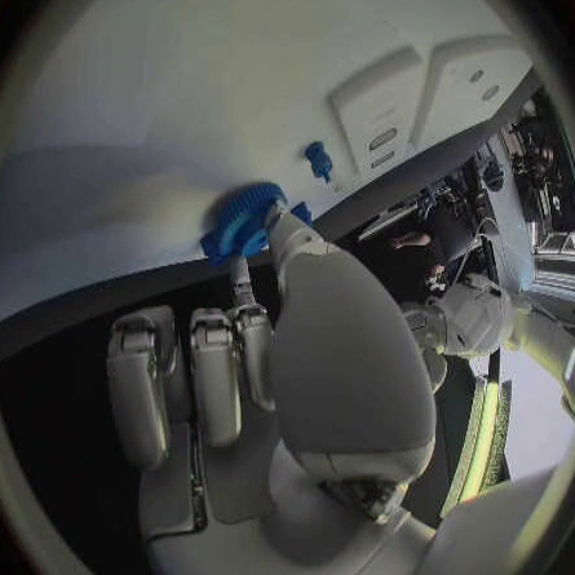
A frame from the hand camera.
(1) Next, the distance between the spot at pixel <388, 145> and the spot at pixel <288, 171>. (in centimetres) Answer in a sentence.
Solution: Taking depth into account, the spot at pixel <388, 145> and the spot at pixel <288, 171> are 9 cm apart.
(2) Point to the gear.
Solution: <246, 220>
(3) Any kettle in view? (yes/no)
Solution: No.
